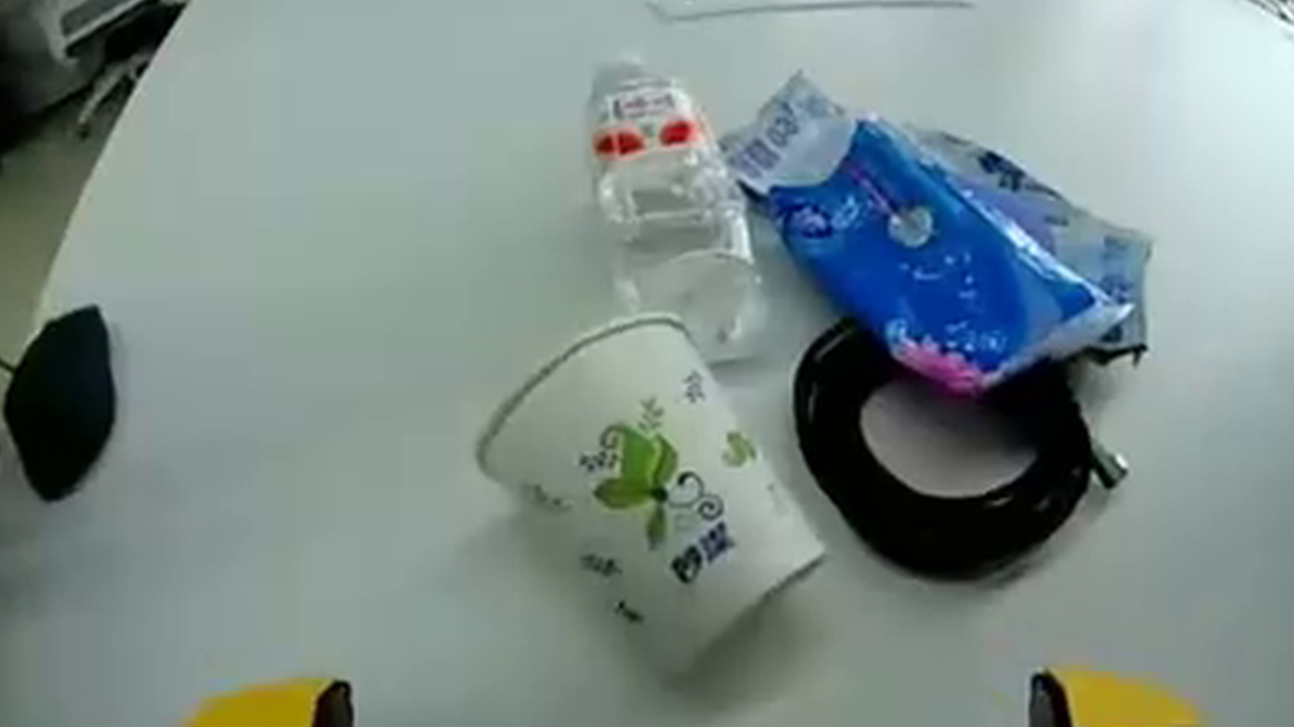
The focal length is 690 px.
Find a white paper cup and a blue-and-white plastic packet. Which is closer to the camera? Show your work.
White paper cup: pixel (624, 447), depth ≈ 16.6 cm
Blue-and-white plastic packet: pixel (909, 243), depth ≈ 25.7 cm
Depths: 16.6 < 25.7
Closer: white paper cup
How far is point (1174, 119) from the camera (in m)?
0.44
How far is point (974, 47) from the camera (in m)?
0.46
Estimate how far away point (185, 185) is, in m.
0.33
